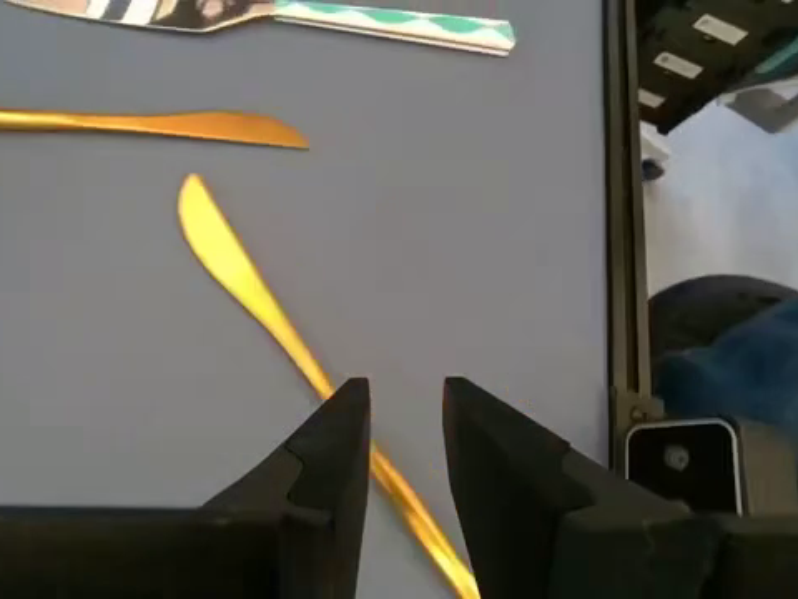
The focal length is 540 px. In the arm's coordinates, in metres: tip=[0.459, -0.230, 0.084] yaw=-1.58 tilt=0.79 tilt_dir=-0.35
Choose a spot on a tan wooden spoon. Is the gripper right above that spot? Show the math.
Tan wooden spoon: pixel (253, 292)
Going straight down, the gripper lands at: (308, 447)
Gap right in the image ≈ -0.022 m
Gap up in the image ≈ 0.053 m
Image right, in the arm's axes = (cos(yaw), sin(yaw)) = (cos(-1.58), sin(-1.58)) = (-0.009, -1.000)
Image up, in the arm's axes = (-sin(yaw), cos(yaw)) = (1.000, -0.009)
Move = gap right × image right + gap up × image up = -0.022 × (-0.009, -1.000) + 0.053 × (1.000, -0.009) = (0.053, 0.022) m
New position = tip + move = (0.459, -0.230) + (0.053, 0.022) = (0.512, -0.208) m
Distance to move = √(0.053² + 0.022²) = 0.057 m
Lined up (within 0.02 m)? 0.057 ≥ 0.02, so no
